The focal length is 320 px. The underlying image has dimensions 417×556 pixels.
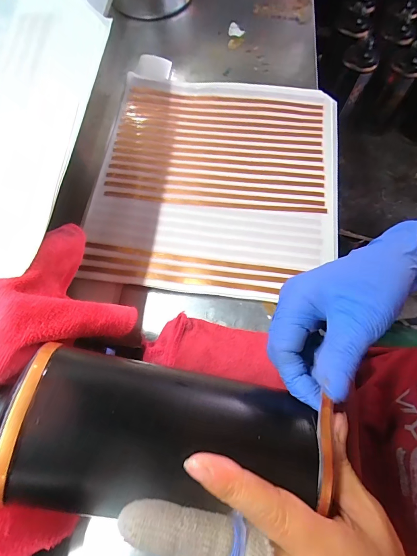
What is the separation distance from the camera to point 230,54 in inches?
19.70

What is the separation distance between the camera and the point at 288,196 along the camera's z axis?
369mm

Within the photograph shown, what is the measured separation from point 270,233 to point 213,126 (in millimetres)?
176

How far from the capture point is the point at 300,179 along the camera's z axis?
14.79 inches

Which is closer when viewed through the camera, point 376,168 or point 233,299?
point 233,299

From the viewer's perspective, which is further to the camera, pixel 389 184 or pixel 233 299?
pixel 389 184

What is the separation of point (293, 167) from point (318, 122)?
8.6 centimetres

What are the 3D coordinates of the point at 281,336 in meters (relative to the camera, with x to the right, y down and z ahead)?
(0.045, 0.036, 0.197)

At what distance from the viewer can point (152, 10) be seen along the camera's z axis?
53.7 cm

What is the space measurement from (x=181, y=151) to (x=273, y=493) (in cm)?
37.0

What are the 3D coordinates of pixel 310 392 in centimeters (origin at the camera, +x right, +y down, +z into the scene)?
(6.0, 6.7, 18.6)

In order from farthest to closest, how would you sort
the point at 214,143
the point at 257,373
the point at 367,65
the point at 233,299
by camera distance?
the point at 367,65, the point at 214,143, the point at 233,299, the point at 257,373

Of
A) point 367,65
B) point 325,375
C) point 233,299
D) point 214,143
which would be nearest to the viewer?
point 325,375

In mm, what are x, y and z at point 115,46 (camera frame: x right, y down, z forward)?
(-149, -373, 513)

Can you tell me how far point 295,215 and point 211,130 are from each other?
0.540ft

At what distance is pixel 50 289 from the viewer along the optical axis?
22.9 centimetres

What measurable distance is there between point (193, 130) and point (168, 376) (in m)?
0.338

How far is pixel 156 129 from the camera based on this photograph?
1.361ft

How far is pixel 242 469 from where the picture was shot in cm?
14.9

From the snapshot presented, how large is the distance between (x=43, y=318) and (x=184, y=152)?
287mm

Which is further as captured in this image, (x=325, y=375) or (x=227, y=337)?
(x=227, y=337)

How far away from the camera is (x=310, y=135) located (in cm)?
40.6

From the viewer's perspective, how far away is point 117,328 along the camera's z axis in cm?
23.7
